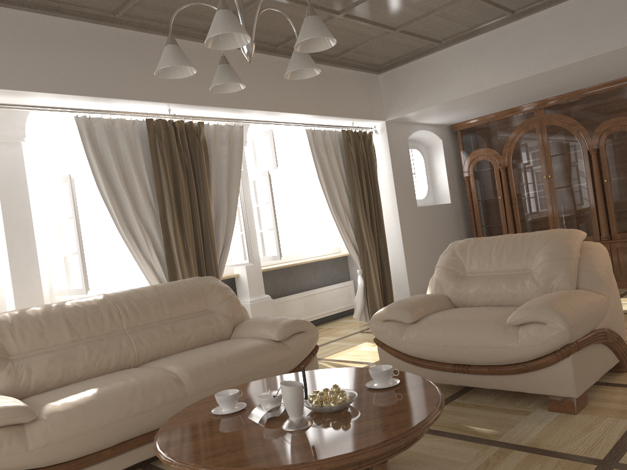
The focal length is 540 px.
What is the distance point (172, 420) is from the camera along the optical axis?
2.29 metres

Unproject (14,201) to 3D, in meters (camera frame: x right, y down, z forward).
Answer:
(-2.20, -0.25, 4.00)

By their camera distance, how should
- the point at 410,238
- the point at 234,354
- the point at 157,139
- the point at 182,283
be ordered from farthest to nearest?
the point at 410,238
the point at 157,139
the point at 182,283
the point at 234,354

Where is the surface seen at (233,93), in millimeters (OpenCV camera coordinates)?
(-715, -1263, 4858)

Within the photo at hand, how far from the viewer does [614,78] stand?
5.88 m

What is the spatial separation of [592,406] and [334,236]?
448cm

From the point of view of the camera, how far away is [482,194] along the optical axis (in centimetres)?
721

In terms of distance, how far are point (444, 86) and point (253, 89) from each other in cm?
214

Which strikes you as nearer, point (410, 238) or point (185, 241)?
point (185, 241)

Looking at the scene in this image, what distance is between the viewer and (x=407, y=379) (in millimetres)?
2400

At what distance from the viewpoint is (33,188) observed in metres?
4.44

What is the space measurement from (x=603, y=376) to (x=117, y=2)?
4.03m

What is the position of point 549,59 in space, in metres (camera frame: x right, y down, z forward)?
(2.20, -1.64, 5.06)

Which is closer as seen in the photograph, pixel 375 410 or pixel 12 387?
pixel 375 410

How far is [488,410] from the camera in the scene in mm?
2954

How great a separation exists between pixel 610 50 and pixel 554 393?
3346mm

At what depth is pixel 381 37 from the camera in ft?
17.2

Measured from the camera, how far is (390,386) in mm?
2311

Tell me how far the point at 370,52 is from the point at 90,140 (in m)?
3.07

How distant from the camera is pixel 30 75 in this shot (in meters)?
3.65

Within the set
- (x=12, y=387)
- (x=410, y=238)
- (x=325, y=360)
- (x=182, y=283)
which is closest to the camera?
(x=12, y=387)

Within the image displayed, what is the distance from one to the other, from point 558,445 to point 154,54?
386cm
